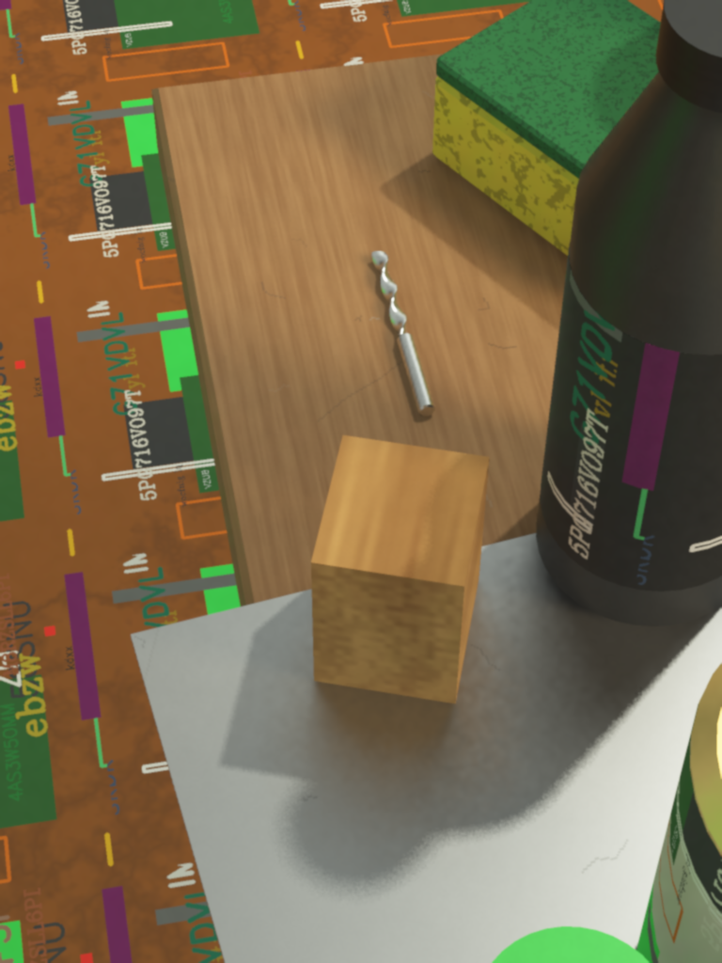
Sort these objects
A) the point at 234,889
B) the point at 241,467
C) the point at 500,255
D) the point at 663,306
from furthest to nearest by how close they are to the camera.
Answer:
the point at 500,255 > the point at 241,467 > the point at 234,889 > the point at 663,306

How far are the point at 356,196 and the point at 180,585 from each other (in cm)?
67.7

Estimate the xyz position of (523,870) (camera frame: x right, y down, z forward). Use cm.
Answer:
(3.6, 8.7, 46.4)

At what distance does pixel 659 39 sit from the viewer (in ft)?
1.30

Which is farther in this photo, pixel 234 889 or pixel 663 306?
pixel 234 889

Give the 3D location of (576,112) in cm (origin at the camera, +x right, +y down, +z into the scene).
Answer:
(5.9, -10.1, 56.7)

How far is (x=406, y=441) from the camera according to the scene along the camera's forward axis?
21.37 inches

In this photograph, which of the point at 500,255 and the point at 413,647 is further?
the point at 500,255

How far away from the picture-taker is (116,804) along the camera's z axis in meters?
1.16

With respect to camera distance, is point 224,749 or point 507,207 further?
point 507,207

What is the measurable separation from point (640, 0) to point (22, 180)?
49.6cm

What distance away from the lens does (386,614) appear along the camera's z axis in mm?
467

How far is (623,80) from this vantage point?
1.885 ft

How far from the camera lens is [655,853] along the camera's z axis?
1.532 ft

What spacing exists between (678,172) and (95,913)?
0.80 metres

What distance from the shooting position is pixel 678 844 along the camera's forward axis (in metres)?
0.37

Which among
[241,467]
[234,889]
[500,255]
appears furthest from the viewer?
[500,255]

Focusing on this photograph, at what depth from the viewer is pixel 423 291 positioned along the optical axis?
57.6 centimetres

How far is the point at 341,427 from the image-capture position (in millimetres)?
546

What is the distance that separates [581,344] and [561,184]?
13.0 centimetres

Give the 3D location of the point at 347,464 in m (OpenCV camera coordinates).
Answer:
(-0.003, -0.004, 0.474)

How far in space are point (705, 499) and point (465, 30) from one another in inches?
45.44

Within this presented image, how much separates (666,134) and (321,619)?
0.14 meters
